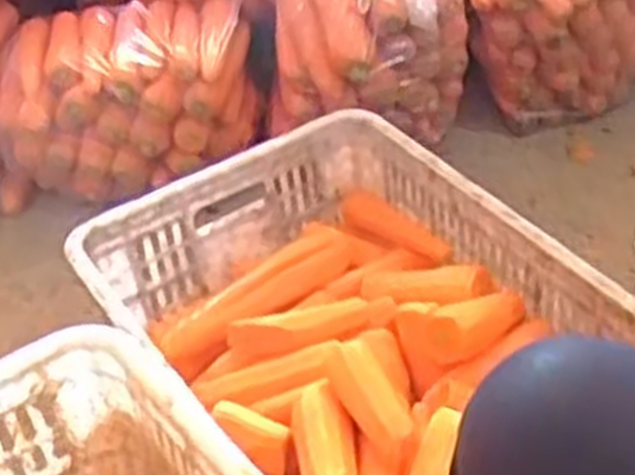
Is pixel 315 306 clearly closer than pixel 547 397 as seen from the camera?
No

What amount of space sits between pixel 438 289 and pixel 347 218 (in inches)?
7.52

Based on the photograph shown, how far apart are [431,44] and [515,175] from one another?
0.23 m

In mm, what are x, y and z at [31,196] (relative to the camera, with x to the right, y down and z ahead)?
(-416, -62, 1565)

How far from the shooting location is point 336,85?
4.472 ft

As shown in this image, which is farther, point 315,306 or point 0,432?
point 315,306

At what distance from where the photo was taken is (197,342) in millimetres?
1018

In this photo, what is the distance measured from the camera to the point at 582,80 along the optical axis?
1474 mm

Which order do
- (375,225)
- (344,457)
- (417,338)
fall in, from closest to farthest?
(344,457)
(417,338)
(375,225)

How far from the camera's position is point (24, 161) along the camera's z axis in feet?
5.11

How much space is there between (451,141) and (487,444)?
1.02 m

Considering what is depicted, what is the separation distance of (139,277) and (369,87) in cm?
43.7

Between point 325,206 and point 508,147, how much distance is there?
1.434 ft

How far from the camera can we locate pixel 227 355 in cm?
97.9

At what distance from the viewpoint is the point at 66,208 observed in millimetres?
1545

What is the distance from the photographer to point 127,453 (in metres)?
0.91

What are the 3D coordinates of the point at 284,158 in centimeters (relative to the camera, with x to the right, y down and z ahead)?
(-3.5, -8.5, 112.9)

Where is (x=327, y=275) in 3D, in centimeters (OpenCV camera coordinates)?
(1.2, 3.9, 109.2)

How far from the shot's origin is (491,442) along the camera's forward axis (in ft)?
1.68

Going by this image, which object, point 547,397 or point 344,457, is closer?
point 547,397

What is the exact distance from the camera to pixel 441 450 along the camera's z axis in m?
0.83

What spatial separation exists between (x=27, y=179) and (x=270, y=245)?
56.4 cm

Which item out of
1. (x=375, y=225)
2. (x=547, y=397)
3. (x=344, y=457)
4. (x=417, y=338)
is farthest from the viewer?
(x=375, y=225)
